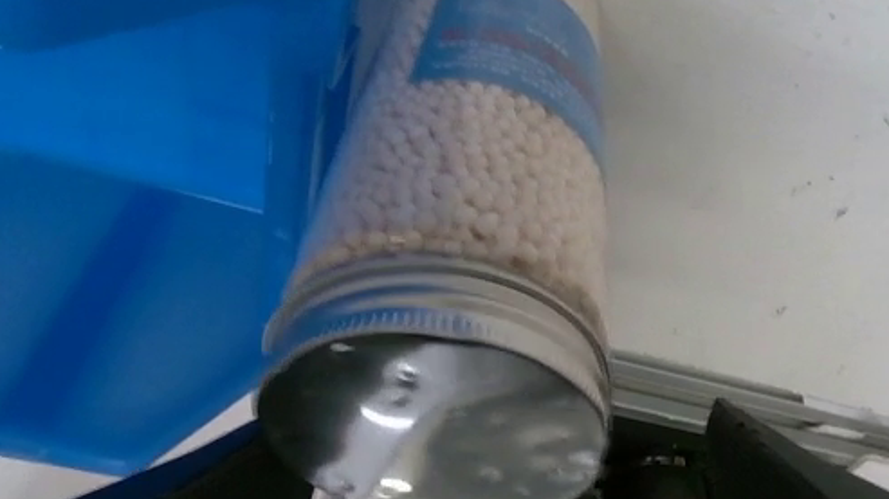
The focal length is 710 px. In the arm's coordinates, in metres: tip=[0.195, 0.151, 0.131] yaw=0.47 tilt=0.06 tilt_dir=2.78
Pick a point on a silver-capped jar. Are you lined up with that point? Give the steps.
Silver-capped jar: pixel (435, 386)
Where the gripper would land: (542, 103)
Offset right in the image ~ -0.008 m
Offset up in the image ~ 0.042 m (as if seen from straight overhead; perspective puts the point's pixel below the landing spot)
Image right, in the arm's axes = (cos(yaw), sin(yaw)) = (cos(0.47), sin(0.47)) = (0.892, 0.453)
Image up, in the arm's axes = (-sin(yaw), cos(yaw)) = (-0.453, 0.892)
Move = offset right * image right + offset up * image up = -0.008 * (0.892, 0.453) + 0.042 * (-0.453, 0.892) = (-0.026, 0.034) m
Target = tip + move = (0.195, 0.151) + (-0.026, 0.034) = (0.169, 0.185) m
Length of the move = sqrt((-0.026)**2 + 0.034**2) = 0.043 m
Lined up (within 0.02 m)? 0.043 >= 0.02, so no
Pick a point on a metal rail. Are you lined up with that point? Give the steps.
Metal rail: pixel (868, 440)
Where the gripper would land: (542, 103)
Offset right in the image ~ 0.182 m
Offset up in the image ~ -0.208 m
Image right, in the arm's axes = (cos(yaw), sin(yaw)) = (cos(0.47), sin(0.47)) = (0.892, 0.453)
Image up, in the arm's axes = (-sin(yaw), cos(yaw)) = (-0.453, 0.892)
Move = offset right * image right + offset up * image up = 0.182 * (0.892, 0.453) + (-0.208) * (-0.453, 0.892) = (0.257, -0.103) m
Target = tip + move = (0.195, 0.151) + (0.257, -0.103) = (0.452, 0.048) m
Length of the move = sqrt(0.257**2 + (-0.103)**2) = 0.277 m
Lined up (within 0.02 m)? 0.277 >= 0.02, so no
